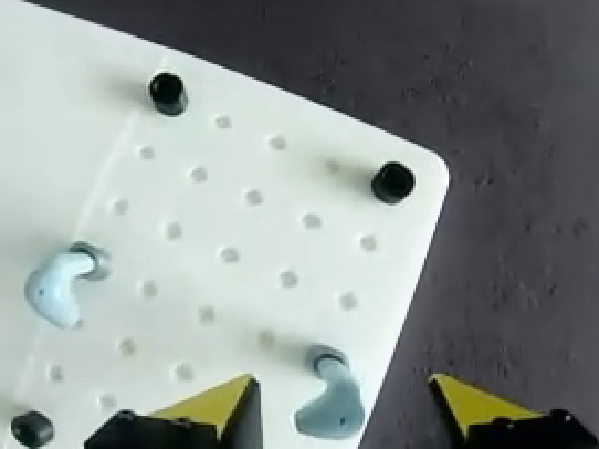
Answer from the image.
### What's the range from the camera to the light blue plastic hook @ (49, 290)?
10.0 centimeters

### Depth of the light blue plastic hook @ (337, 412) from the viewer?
10.9 centimeters

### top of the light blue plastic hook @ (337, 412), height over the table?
4.2 centimeters

